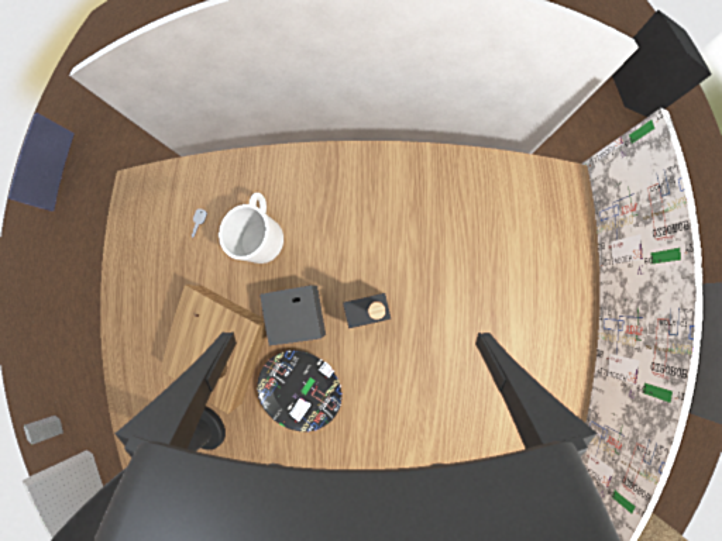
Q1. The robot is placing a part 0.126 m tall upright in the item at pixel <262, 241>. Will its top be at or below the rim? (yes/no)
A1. No.

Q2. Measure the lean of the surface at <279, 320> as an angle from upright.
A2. Approx. 90°.

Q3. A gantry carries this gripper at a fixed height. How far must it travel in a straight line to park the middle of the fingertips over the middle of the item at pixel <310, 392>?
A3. Approx. 0.182 m.

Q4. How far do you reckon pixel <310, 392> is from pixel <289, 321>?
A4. Approx. 0.128 m.

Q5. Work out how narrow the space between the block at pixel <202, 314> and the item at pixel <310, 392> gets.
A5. Approx. 0.015 m.

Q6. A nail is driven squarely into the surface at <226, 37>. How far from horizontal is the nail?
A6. Approx. 0°.

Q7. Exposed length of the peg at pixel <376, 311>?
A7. Approx. 0.070 m.

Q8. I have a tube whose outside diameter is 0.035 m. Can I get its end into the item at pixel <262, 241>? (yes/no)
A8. Yes.

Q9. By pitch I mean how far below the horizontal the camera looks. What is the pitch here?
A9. Approx. 84°.

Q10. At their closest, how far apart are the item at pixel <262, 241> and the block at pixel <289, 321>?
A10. Approx. 0.051 m.

